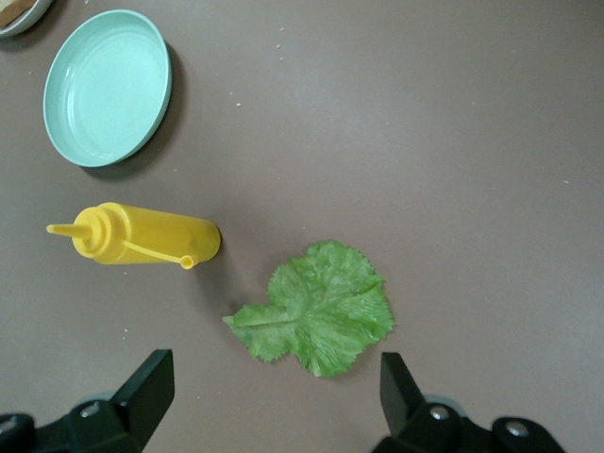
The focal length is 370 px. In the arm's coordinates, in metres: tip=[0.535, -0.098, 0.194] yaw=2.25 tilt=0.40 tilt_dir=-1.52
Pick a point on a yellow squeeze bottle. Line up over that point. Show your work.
Yellow squeeze bottle: at (111, 233)
Where the gripper would land: (355, 313)
Offset right in the picture: about -0.151 m
Offset up in the picture: about 0.069 m
Picture right, in the arm's axes = (cos(yaw), sin(yaw)) = (cos(2.25), sin(2.25)) = (-0.628, 0.778)
Picture up, in the arm's axes = (-sin(yaw), cos(yaw)) = (-0.778, -0.628)
Move = offset right * picture right + offset up * picture up = -0.151 * (-0.628, 0.778) + 0.069 * (-0.778, -0.628) = (0.041, -0.161) m
New position = tip + move = (0.535, -0.098) + (0.041, -0.161) = (0.576, -0.259) m
Distance to move = sqrt(0.041^2 + (-0.161)^2) = 0.166 m
Lined up before the move (within 0.02 m)? 0.166 >= 0.02, so no
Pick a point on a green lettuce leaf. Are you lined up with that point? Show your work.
Green lettuce leaf: at (327, 310)
Where the gripper would land: (355, 313)
Offset right in the picture: about -0.026 m
Offset up in the picture: about 0.002 m
Picture right, in the arm's axes = (cos(yaw), sin(yaw)) = (cos(2.25), sin(2.25)) = (-0.628, 0.778)
Picture up, in the arm's axes = (-sin(yaw), cos(yaw)) = (-0.778, -0.628)
Move = offset right * picture right + offset up * picture up = -0.026 * (-0.628, 0.778) + 0.002 * (-0.778, -0.628) = (0.015, -0.021) m
New position = tip + move = (0.535, -0.098) + (0.015, -0.021) = (0.550, -0.119) m
Distance to move = sqrt(0.015^2 + (-0.021)^2) = 0.026 m
Lined up (within 0.02 m)? 0.026 >= 0.02, so no
